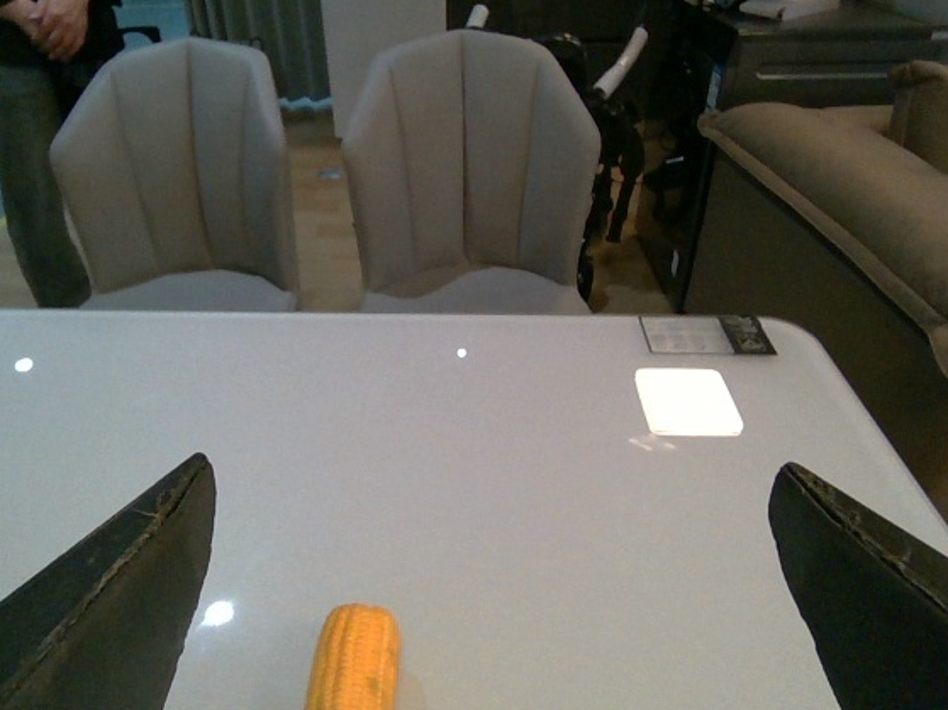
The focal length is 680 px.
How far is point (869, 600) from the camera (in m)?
0.080
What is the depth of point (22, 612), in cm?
6.8
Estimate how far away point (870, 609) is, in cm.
8.0
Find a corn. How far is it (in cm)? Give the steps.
Pixel: (353, 670)
Opposite edges: (313, 664), (397, 672)
Span in pixels = sqrt((397 - 313)^2 + (672 - 664)^2) = 84 px
Physical span ≈ 4.7 cm
Distance = focal length * physical span / span in pixels = 680 * 4.7 / 84 = 38.0 cm
